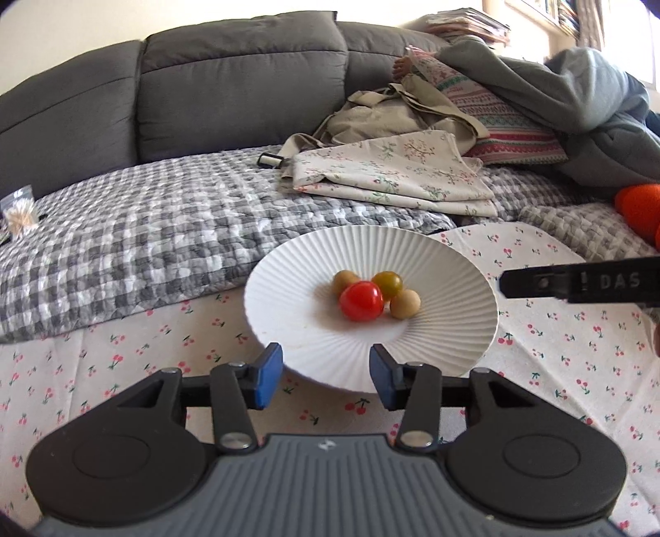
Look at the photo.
**Question:** Would a gripper starting at the left edge of the image have more or less risk of hitting the cherry-print cloth at (573,362) than one at the right edge?
**Answer:** less

**Question:** Is the cherry-print cloth at (573,362) less or more of a hazard to an arm working on the right side of the view than to one on the left?
**Answer:** more

